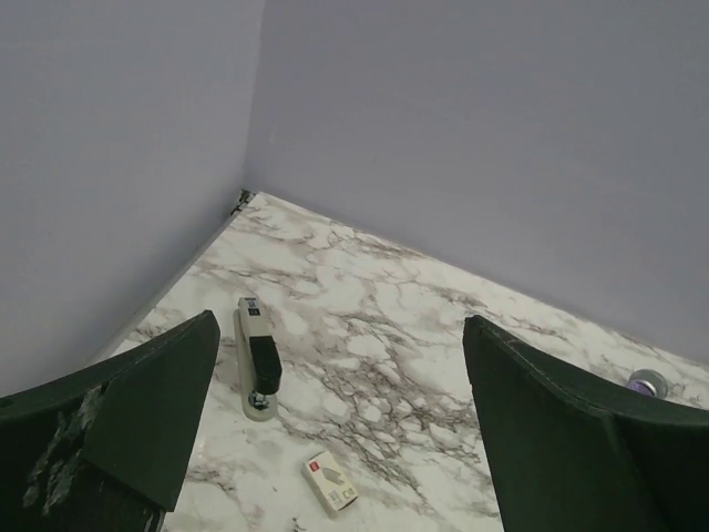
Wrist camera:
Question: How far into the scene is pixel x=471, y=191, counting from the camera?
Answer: 0.694 m

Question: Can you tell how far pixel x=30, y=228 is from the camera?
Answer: 0.345 m

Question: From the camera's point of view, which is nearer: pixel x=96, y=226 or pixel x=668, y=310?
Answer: pixel x=96, y=226

